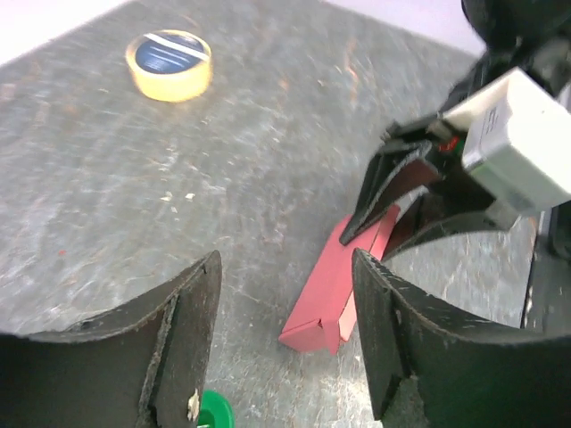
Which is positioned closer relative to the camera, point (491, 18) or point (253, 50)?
point (491, 18)

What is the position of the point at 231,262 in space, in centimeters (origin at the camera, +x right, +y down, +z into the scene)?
(-5.8, 4.6, 33.9)

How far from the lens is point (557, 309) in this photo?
1.113 feet

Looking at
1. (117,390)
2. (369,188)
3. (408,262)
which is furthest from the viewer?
(408,262)

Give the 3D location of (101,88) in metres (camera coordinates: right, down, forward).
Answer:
(-0.254, -0.169, 0.463)

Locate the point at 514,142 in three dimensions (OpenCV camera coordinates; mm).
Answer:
(86, -28, 133)

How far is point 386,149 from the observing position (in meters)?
0.260

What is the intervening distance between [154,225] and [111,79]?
0.253 m

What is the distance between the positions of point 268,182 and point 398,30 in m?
0.426

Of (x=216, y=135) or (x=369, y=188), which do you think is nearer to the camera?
(x=369, y=188)

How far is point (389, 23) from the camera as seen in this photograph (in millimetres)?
632

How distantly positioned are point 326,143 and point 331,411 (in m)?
0.299

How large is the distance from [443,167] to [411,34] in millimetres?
530

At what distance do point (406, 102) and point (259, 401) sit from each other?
0.432 meters

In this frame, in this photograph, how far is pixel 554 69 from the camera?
0.207 meters

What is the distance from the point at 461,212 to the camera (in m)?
0.221

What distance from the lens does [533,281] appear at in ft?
1.165

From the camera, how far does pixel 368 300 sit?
0.382 feet

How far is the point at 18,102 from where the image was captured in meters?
0.434

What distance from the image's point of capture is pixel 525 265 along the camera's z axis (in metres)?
0.367

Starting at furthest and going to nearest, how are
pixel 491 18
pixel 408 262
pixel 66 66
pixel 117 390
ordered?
pixel 66 66, pixel 408 262, pixel 491 18, pixel 117 390

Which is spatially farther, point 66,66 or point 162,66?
point 66,66

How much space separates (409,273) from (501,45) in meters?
0.216
